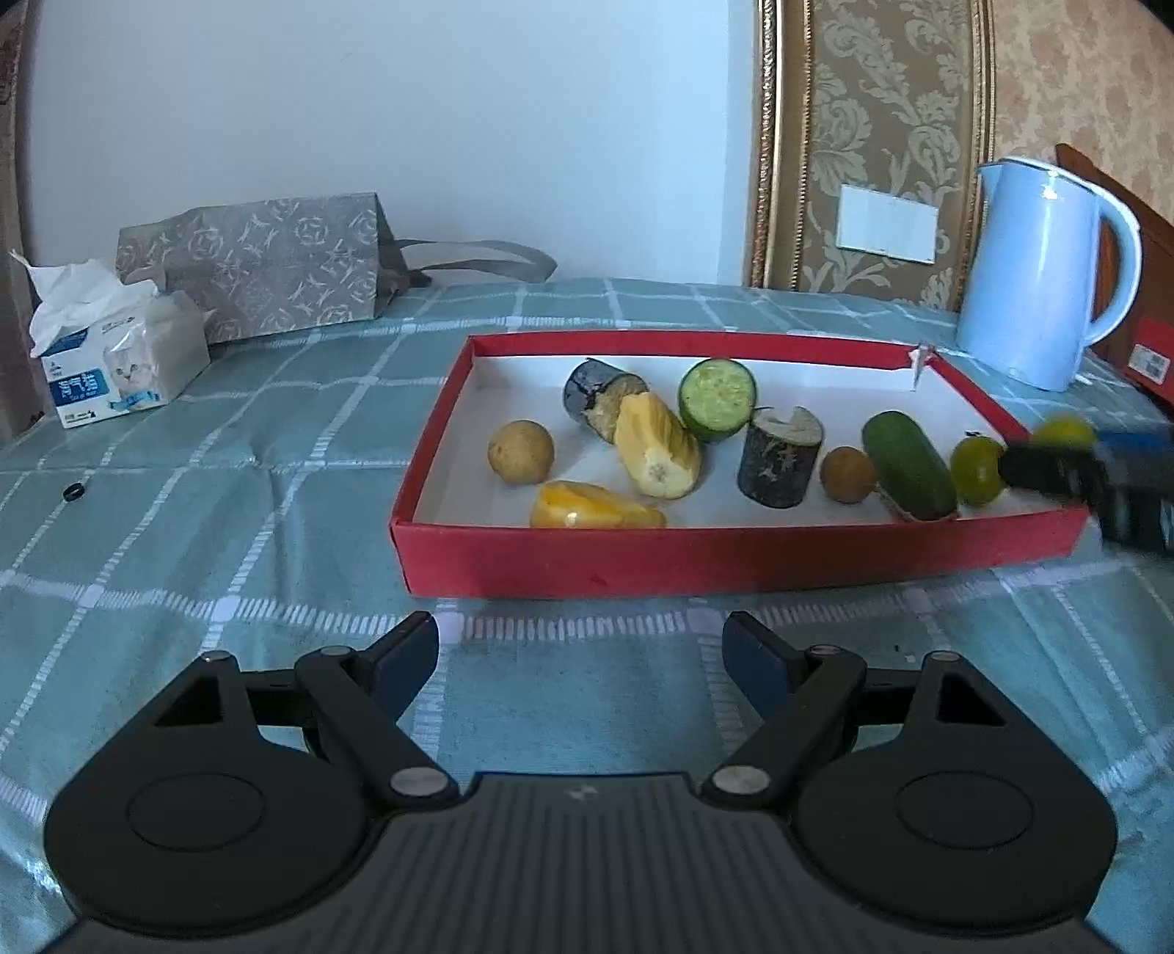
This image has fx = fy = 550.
Looking at the image, the pale blue kettle is positioned relative to the red-rimmed tray @ 462,538 in this vertical direction: up.
Carrying the red-rimmed tray @ 462,538 to the pale blue kettle means a horizontal move to the right in the frame.
If the tissue pack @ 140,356 were picked up and set down at the red-rimmed tray @ 462,538, it would have traveled across the image to the right.
In this photo, the way the small yellowish round fruit @ 523,445 must go, left or right, to reach the tissue pack is left.
The vertical direction in the picture that takes the red-rimmed tray @ 462,538 to the tissue pack is up.
